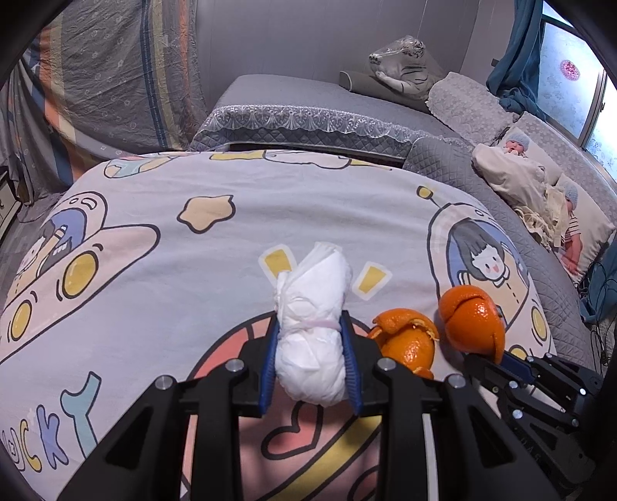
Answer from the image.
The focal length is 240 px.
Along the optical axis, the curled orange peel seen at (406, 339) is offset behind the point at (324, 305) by 2.2 centimetres.
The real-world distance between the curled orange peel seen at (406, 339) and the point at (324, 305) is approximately 6.3 centimetres.
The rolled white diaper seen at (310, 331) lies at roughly 10.1 centimetres from the camera.
